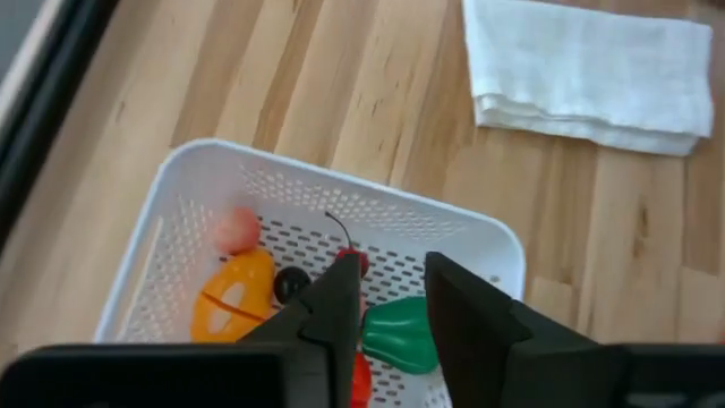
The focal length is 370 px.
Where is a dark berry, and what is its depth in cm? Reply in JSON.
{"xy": [291, 285], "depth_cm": 23.8}
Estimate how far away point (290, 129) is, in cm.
27.6
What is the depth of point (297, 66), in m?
0.285
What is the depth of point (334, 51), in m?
0.292
